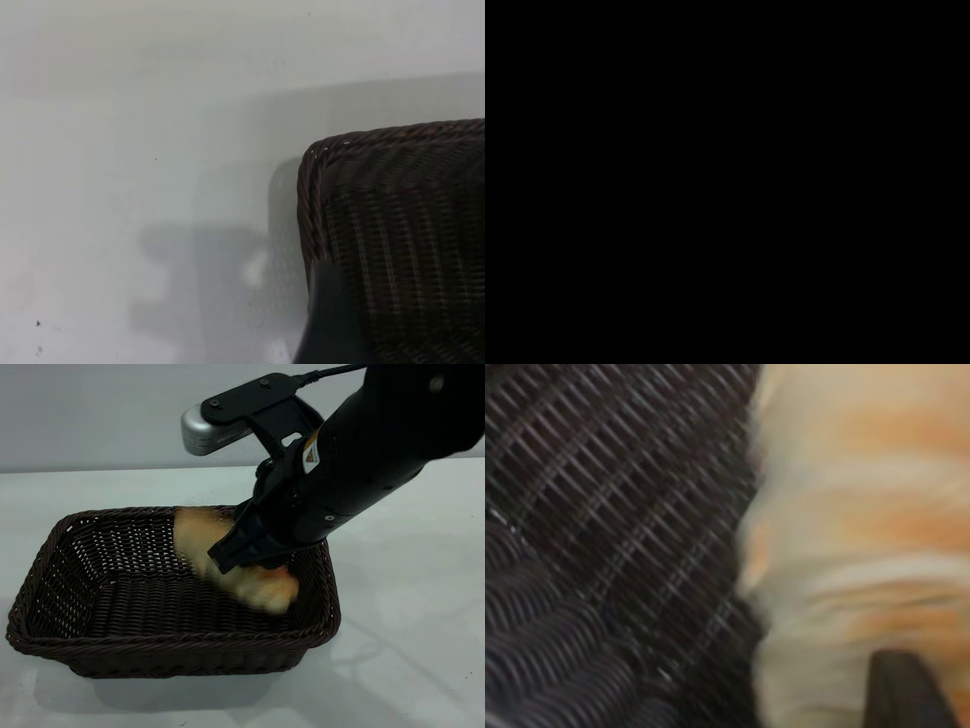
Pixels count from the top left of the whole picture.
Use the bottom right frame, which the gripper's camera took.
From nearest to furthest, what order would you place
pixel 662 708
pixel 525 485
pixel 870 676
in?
pixel 870 676
pixel 662 708
pixel 525 485

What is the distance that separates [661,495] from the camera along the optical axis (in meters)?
0.276

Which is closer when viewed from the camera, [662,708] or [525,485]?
[662,708]

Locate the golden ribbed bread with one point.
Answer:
[883,508]

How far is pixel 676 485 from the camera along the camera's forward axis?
0.277 metres

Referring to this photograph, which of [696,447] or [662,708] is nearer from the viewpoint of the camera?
[662,708]

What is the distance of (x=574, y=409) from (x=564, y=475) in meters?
0.028

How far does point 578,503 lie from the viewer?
0.900 feet

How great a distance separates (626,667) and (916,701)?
0.529 feet

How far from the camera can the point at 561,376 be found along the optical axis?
28.8cm

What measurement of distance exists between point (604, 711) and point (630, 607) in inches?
1.98

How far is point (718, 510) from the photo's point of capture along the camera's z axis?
27.4 centimetres

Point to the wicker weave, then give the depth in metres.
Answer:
[527, 533], 0.271 metres

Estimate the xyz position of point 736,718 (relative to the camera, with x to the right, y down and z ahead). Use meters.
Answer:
(0.003, 0.061, 0.255)

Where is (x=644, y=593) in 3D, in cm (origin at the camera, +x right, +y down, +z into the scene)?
(-3.1, 1.8, 26.6)

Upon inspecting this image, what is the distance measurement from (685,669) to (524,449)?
0.108m

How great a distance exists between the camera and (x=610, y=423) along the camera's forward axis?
0.283m

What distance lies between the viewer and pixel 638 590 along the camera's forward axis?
0.266 m

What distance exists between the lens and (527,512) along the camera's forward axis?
273 millimetres
